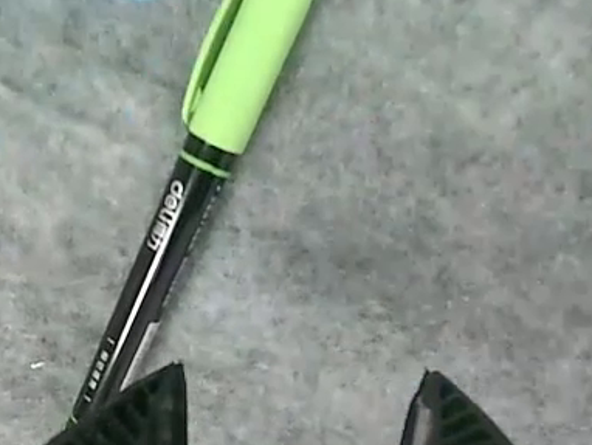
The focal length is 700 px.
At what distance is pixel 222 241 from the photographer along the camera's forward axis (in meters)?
0.15

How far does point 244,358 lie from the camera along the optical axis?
0.525 feet

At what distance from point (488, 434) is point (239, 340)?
6.4cm

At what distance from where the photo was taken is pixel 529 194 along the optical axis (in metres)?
0.16

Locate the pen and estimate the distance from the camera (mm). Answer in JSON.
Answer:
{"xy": [186, 202], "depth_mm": 140}

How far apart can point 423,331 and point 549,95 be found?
57 mm

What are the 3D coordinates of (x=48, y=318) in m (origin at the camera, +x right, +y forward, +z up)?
(-0.056, 0.155, -0.022)

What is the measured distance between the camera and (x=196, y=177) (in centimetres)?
13.9

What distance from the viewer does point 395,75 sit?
0.15m

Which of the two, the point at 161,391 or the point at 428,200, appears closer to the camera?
the point at 161,391

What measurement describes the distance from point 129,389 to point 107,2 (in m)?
0.08

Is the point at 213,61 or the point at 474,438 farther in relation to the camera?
the point at 213,61

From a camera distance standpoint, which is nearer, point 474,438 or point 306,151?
point 474,438

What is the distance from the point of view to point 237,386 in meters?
0.16

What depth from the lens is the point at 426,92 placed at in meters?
0.15

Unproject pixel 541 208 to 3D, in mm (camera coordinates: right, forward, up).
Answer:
(53, 157, 3)

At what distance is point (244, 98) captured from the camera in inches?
5.32
